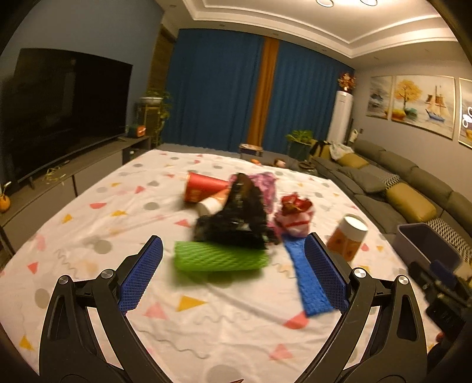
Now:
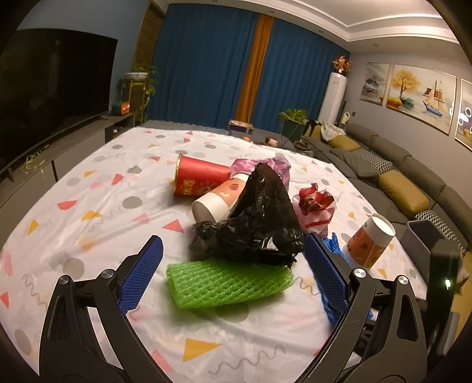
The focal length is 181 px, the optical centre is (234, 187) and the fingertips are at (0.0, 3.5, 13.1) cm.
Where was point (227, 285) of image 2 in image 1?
[216, 259]
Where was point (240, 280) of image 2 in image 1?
[225, 257]
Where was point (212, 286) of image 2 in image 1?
[205, 258]
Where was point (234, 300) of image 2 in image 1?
[220, 269]
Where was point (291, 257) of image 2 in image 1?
[263, 238]
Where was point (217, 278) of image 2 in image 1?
[209, 253]
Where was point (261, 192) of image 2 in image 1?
[239, 192]
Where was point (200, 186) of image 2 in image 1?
[204, 195]
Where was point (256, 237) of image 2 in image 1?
[234, 220]
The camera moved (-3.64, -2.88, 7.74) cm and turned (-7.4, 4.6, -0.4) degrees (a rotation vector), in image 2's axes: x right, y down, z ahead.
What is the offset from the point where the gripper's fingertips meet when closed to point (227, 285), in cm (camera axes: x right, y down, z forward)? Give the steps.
In image 1: (216, 259)
Lens distortion: too large to triangulate
Estimated depth ≈ 14.1 cm
Right of the camera ≈ -0.6 cm
Down from the camera ≈ 8.6 cm
From the fingertips = (right, down, depth) - fingertips = (-0.6, 8.6, 14.1) - (0.0, 3.5, 13.1) = (-0.6, 5.1, 1.0) cm
Would closing now pinch that exact spot? no
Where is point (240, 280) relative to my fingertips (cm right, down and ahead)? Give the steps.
In image 1: (225, 257)
Lens distortion: too large to triangulate
Estimated depth ≈ 14.8 cm
Right of the camera ≈ 0.5 cm
Down from the camera ≈ 8.5 cm
From the fingertips = (right, down, depth) - fingertips = (0.5, 8.5, 14.8) - (0.0, 3.5, 13.1) = (0.5, 5.0, 1.7) cm
Would closing now pinch that exact spot? no
